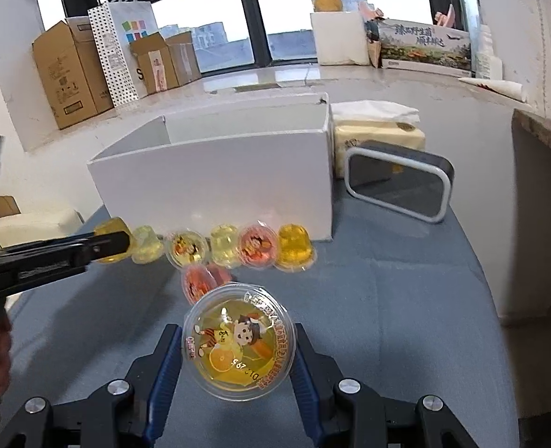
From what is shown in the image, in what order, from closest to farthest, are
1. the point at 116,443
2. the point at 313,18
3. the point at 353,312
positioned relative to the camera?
the point at 116,443
the point at 353,312
the point at 313,18

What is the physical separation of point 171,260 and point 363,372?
8.55 inches

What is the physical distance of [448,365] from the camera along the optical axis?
6.73 inches

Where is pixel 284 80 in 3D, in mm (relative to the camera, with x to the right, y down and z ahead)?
(28, -293, 538)

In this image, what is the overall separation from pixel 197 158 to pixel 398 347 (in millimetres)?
244

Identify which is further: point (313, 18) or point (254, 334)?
point (313, 18)

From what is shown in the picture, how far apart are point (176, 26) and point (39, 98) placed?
0.603 meters

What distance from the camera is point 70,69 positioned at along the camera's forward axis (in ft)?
2.221

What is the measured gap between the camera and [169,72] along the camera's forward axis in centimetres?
81.2

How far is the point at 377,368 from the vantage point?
180 mm

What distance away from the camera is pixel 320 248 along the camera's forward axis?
0.970 feet

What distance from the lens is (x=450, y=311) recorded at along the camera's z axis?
210 mm

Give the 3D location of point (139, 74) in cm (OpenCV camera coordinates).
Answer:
(-43.6, -52.7, 81.0)

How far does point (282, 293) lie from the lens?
0.823 ft

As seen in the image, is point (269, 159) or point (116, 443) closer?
point (116, 443)

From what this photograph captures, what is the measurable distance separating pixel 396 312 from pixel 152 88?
0.973 meters

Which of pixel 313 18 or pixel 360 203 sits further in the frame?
pixel 313 18

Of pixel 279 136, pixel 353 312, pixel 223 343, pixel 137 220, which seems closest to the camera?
pixel 223 343

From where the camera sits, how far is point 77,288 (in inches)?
11.07

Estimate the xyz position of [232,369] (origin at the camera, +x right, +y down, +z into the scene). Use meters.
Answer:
(-0.015, 0.054, 0.097)

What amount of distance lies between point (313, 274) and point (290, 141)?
123 mm

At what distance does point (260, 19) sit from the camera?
34.73 inches

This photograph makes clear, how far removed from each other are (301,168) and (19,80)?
1044 mm
